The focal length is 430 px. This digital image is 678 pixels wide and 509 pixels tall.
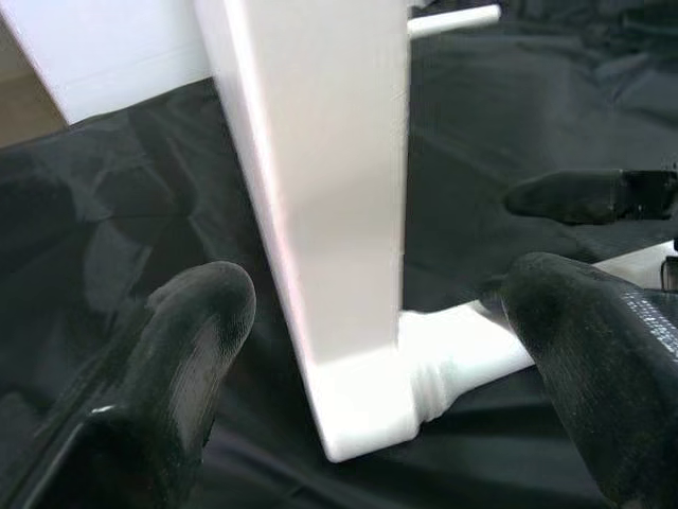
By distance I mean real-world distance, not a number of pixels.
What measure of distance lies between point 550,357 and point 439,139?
1.116 feet

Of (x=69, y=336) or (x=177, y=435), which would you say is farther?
(x=69, y=336)

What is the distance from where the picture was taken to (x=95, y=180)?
1.307 ft

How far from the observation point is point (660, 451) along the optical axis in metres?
0.057

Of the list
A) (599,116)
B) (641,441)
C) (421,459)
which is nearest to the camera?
(641,441)

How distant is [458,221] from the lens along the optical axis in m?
0.311

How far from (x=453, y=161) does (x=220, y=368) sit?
32.3 cm

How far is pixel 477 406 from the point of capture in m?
0.208

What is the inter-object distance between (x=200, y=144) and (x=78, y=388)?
40.4 centimetres

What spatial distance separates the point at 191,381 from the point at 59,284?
0.967 feet

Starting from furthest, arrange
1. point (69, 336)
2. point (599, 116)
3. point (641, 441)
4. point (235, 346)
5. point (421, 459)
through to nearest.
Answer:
point (599, 116), point (69, 336), point (421, 459), point (235, 346), point (641, 441)

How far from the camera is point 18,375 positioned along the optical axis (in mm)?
251

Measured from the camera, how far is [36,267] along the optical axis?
0.321 metres

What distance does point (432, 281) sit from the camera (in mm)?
272

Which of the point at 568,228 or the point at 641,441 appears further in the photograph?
the point at 568,228

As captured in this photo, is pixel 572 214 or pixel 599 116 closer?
pixel 572 214

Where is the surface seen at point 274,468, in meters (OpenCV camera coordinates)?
(-0.031, 0.097, 0.193)

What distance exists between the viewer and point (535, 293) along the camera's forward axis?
89 mm

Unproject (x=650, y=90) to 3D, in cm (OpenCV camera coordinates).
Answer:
(31.2, -16.5, 43.6)

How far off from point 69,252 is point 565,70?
53.6 centimetres

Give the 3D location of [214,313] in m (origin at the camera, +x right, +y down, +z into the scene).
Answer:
(-0.024, 0.011, 0.081)

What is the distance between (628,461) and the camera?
62 mm

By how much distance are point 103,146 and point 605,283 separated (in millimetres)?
488
